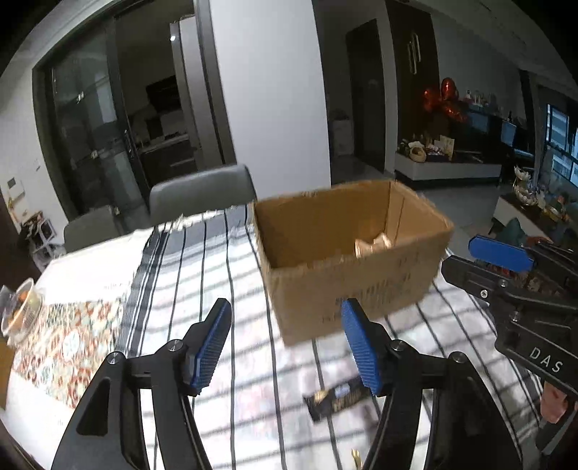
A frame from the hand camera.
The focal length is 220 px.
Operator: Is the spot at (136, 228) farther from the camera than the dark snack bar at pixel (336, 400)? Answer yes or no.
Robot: yes
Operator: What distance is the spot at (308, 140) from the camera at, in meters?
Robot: 1.3 metres from the camera.
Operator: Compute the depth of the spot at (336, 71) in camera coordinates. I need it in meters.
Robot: Looks like 2.6 metres.
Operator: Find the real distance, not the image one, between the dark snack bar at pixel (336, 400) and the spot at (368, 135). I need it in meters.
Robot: 3.2 metres
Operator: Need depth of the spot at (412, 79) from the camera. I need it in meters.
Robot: The camera is 1.6 metres from the spot at (412, 79).
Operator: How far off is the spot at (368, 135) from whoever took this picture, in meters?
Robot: Depth: 2.7 metres.
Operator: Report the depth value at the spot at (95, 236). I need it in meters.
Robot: It's roughly 0.6 metres from the lens.
